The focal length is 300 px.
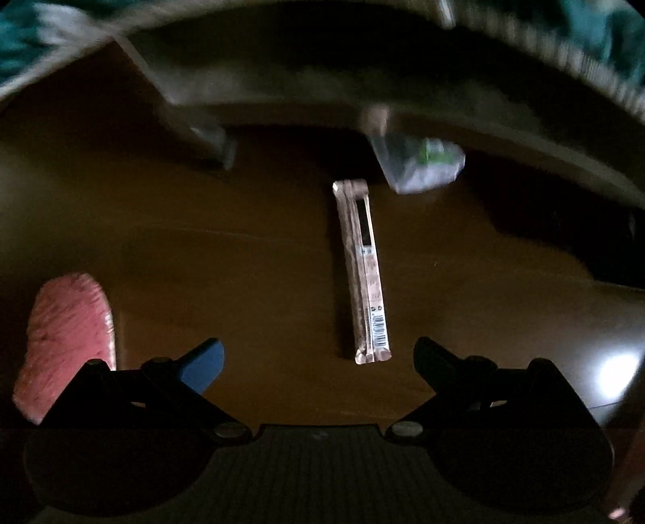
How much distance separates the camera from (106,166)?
0.282m

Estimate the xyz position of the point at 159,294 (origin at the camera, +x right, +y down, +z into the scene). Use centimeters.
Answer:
(-15.0, 2.5, 25.5)

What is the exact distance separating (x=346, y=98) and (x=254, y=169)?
0.135 m

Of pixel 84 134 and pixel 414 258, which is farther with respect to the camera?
pixel 84 134

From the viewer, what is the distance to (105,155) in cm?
28.5

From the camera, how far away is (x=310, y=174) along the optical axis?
258 millimetres

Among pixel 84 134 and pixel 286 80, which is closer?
pixel 286 80

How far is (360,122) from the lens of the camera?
0.169 metres

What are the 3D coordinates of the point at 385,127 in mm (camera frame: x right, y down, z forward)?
(41, -86, 170)

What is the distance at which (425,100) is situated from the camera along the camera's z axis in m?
0.145

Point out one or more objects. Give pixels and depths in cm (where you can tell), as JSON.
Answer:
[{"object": "long thin brown wrapper", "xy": [365, 270], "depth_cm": 23.7}, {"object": "frame leg", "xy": [202, 133], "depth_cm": 20.0}, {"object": "pink fuzzy slipper", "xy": [67, 335]}, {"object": "dark wooden floor", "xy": [202, 250], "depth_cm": 25.7}]

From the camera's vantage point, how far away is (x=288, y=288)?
247mm

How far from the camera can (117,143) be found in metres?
0.285

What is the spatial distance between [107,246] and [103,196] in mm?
63

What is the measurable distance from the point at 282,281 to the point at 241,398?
10.8 cm

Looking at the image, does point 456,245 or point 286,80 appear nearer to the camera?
point 286,80

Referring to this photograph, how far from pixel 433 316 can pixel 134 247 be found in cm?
28.9

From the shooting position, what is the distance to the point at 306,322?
0.242 metres
